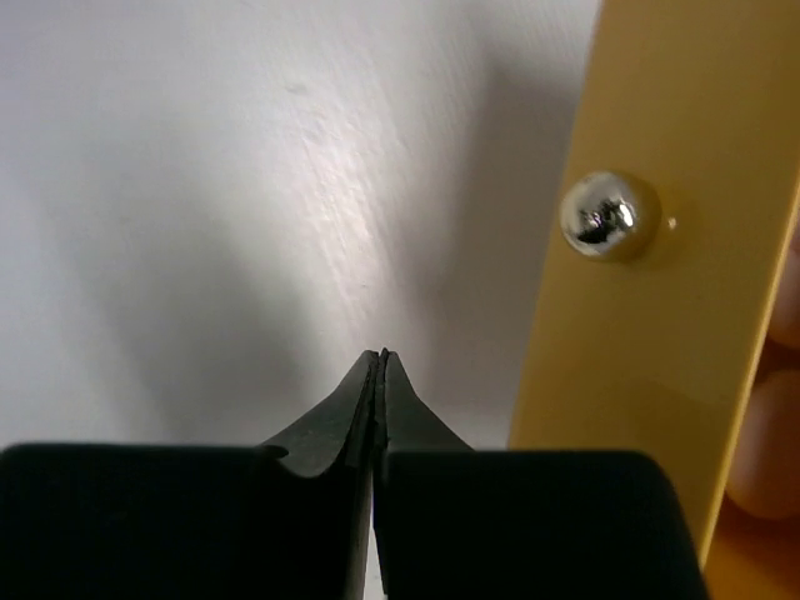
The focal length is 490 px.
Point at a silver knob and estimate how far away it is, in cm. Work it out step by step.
Pixel: (609, 209)
Opposite edges: (561, 203), (655, 230)
Size in pixels = sqrt((655 - 561)^2 + (230 - 203)^2) = 98 px
Physical size ≈ 2.3 cm
Distance from the camera = focal length * physical size / size in pixels = 490 * 2.3 / 98 = 11.5 cm
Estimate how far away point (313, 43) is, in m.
0.225
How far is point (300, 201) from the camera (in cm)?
23.4
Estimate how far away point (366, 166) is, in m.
0.239
